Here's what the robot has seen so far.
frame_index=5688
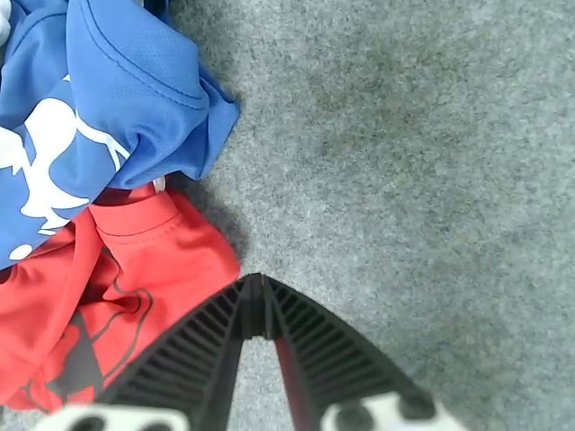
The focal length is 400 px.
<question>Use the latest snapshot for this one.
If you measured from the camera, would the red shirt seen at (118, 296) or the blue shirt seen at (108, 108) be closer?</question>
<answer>the blue shirt</answer>
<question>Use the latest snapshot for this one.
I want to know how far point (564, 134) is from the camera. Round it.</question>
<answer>21cm</answer>
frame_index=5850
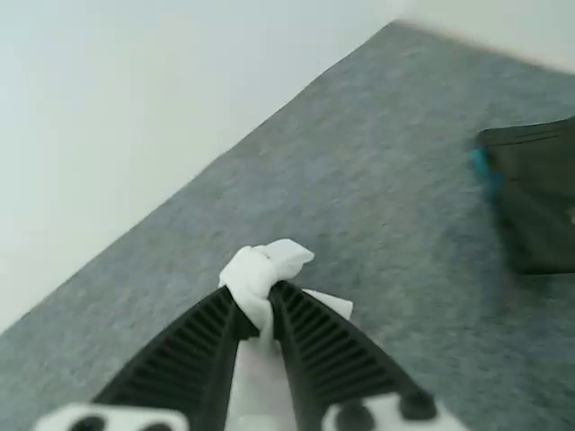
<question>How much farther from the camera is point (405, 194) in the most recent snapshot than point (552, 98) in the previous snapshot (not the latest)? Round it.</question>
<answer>26cm</answer>
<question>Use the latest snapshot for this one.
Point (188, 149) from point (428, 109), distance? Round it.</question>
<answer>32cm</answer>
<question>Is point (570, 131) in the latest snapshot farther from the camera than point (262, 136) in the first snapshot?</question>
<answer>yep</answer>
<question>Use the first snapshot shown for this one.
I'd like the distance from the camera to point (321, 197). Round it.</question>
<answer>23cm</answer>
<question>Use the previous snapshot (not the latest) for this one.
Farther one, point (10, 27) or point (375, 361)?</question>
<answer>point (10, 27)</answer>
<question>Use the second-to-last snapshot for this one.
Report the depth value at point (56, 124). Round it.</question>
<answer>19cm</answer>
